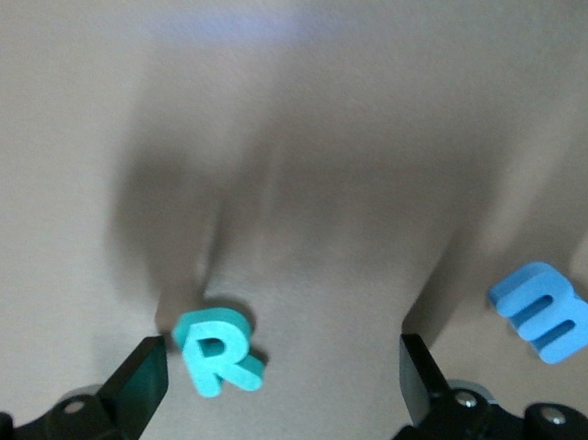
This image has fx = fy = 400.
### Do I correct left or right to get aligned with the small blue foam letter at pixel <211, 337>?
Left

